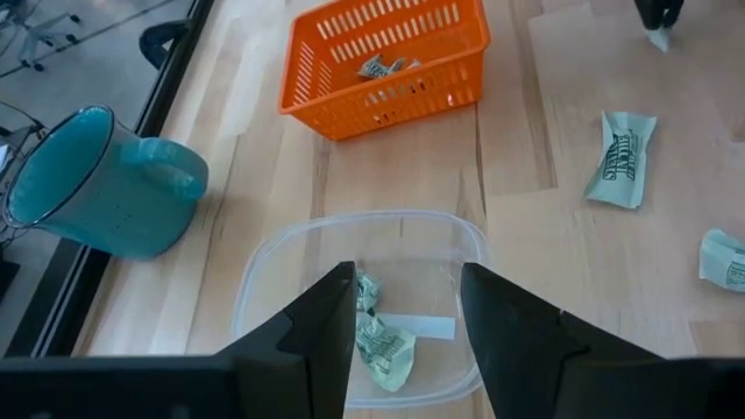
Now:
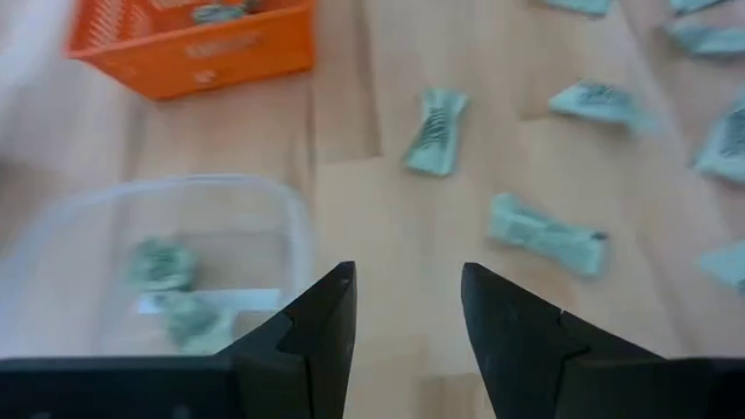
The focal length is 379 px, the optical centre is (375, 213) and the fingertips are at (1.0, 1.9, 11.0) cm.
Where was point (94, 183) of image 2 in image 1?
[292, 215]
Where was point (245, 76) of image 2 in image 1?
[414, 114]
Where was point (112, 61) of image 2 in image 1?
[310, 113]
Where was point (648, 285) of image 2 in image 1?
out of view
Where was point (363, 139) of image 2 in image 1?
[536, 170]
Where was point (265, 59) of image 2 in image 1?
[435, 99]
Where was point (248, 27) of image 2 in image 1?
[422, 73]
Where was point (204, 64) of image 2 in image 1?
[381, 108]
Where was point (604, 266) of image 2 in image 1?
out of view
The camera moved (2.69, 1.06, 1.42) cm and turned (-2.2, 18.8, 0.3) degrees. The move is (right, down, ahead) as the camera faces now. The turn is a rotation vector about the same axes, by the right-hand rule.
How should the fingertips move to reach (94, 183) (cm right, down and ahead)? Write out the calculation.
Same point in image 1: (292, 215)
Lens distortion: too large to triangulate
Depth by eye ≈ 25.0 cm
Right of the camera ≈ -18.8 cm
Down from the camera ≈ -2.0 cm
From the fingertips = (right, down, depth) − fingertips = (-18.8, -2.0, 25.0) − (1.0, 1.9, 11.0) = (-19.8, -3.9, 14.0) cm
If I closed now, would that point be between the fingertips? no
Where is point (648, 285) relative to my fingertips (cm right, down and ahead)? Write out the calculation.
Same point in image 1: out of view, so can't triangulate
Depth by eye ≈ 19.0 cm
Right of the camera ≈ 13.9 cm
Down from the camera ≈ 3.7 cm
From the fingertips = (right, down, depth) − fingertips = (13.9, 3.7, 19.0) − (1.0, 1.9, 11.0) = (12.9, 1.8, 8.0) cm
If I closed now, would that point be between the fingertips? no
